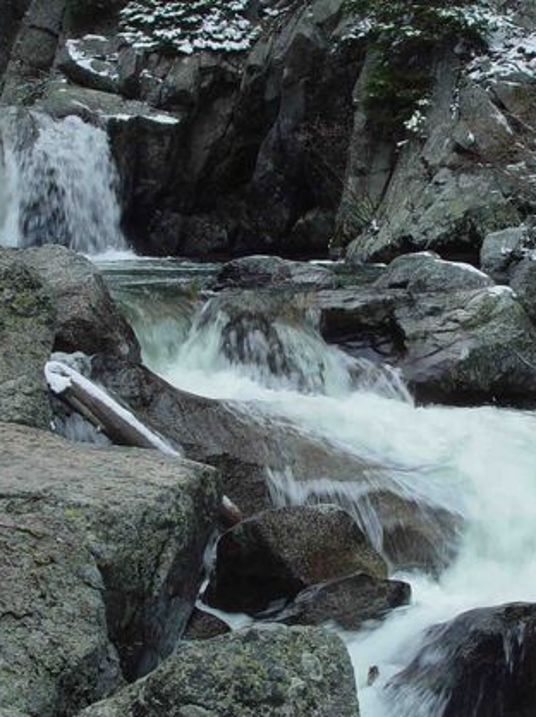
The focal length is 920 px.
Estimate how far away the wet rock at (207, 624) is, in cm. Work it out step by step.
Edges: (185, 628), (231, 628)
True span ≈ 27.8 cm
Apparent span = 231 − 185 = 46 px
Distance from the camera = focal length × true span / apparent span = 920 × 27.8 / 46 = 556.0 cm
